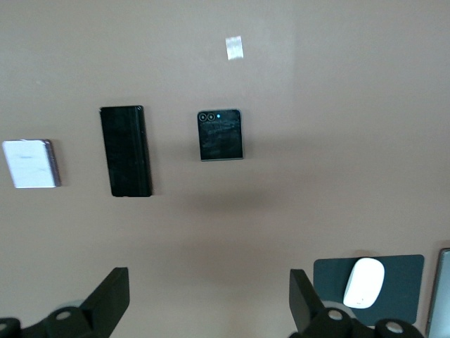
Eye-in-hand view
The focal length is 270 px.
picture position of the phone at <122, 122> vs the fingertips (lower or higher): higher
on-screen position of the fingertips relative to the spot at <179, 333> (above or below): above
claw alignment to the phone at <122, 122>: left by 0.163 meters; up by 0.118 meters
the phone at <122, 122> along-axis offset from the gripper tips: 0.296 meters
